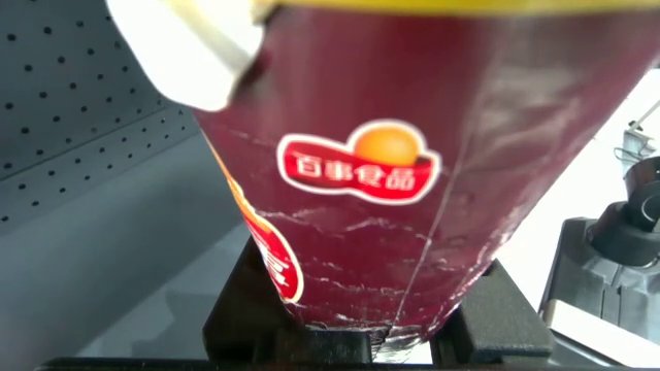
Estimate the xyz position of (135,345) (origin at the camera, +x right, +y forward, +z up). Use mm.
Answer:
(-150, 257, -120)

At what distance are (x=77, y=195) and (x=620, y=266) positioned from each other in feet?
2.309

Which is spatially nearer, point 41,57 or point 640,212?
point 41,57

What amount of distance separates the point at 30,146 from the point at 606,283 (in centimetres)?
69.7

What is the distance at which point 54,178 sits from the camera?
0.323 meters

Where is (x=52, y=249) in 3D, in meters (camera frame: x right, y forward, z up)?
(-0.243, 0.291, -0.053)

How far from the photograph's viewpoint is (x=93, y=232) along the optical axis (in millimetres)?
312

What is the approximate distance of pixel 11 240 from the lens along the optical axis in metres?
0.287

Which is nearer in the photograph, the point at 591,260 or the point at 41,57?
the point at 41,57

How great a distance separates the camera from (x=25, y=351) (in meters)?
0.239

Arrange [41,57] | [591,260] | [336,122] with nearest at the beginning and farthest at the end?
[336,122] → [41,57] → [591,260]

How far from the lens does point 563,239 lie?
1.717ft

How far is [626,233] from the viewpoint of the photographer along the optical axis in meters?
0.470

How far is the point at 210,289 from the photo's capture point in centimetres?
30.1

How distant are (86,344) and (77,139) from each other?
7.67 inches

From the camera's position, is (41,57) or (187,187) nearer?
(41,57)

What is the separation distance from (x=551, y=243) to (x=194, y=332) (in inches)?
20.23

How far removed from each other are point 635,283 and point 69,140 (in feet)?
2.366

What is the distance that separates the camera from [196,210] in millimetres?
358

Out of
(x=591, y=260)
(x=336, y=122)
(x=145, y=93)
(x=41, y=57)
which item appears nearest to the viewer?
(x=336, y=122)

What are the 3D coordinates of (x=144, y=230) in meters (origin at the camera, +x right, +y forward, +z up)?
(-0.181, 0.327, -0.040)

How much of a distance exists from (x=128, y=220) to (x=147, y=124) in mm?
117

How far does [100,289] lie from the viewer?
280mm
